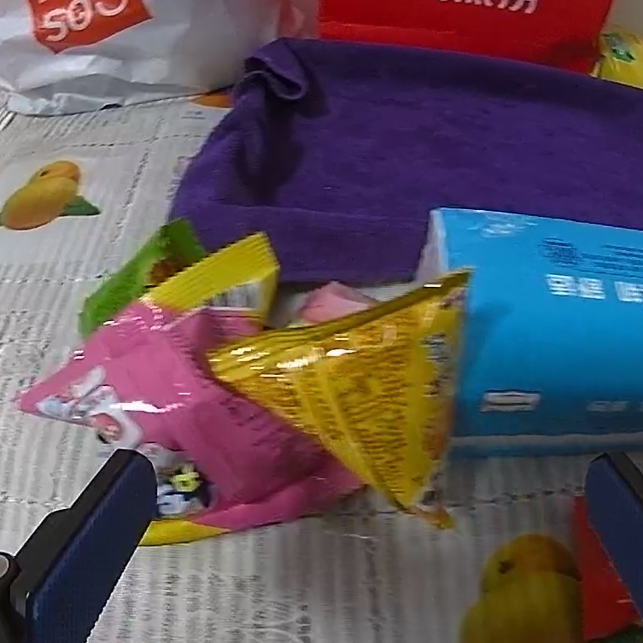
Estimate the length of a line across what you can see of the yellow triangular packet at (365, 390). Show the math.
Physical span ≈ 6.5 cm
Endpoints: (215, 378), (453, 398)
Span in the image = sqrt((453 - 215)^2 + (398 - 378)^2) = 239 px
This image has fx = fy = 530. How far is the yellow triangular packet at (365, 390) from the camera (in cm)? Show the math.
Depth = focal length * physical span / span in the image = 530 * 6.5 / 239 = 14.4 cm
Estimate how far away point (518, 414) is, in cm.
16.4
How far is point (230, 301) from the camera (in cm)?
16.3
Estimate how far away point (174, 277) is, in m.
0.168
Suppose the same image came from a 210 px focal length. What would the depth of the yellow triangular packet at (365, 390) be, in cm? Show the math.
Depth = focal length * physical span / span in the image = 210 * 6.5 / 239 = 5.7 cm
